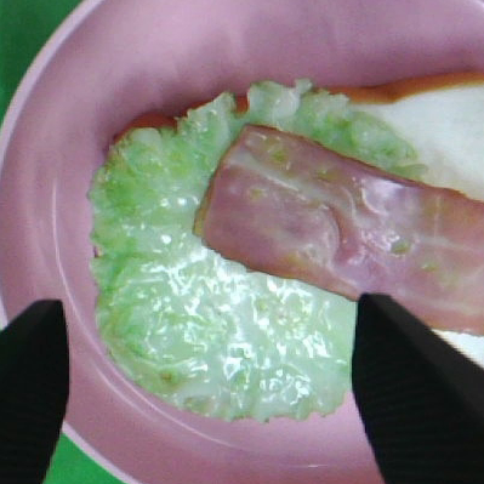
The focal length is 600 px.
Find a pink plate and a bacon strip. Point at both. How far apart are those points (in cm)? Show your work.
Pink plate: pixel (239, 1), depth ~ 17.9 cm
Bacon strip: pixel (290, 209), depth ~ 18.0 cm
Offset in the image plane ~ 6.4 cm
Depth offset = 18.0 - 17.9 = 0.1 cm
Distance = sqrt(offset in the image plane**2 + depth offset**2) = sqrt(6.4**2 + 0.1**2) = 6.4 cm
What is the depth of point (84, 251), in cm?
20.5
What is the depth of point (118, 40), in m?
0.175
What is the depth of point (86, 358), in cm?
20.9
